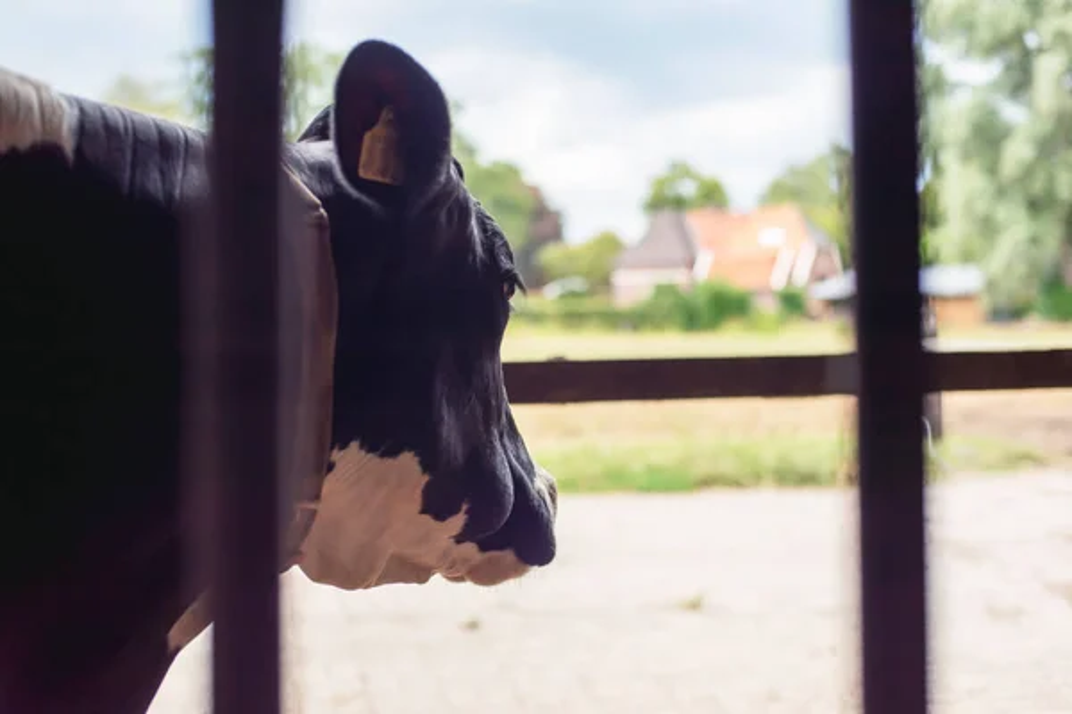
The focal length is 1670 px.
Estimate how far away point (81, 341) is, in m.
1.344
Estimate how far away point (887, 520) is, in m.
1.258
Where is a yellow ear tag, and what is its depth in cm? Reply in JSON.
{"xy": [383, 152], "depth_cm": 155.3}
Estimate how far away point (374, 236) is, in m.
1.561
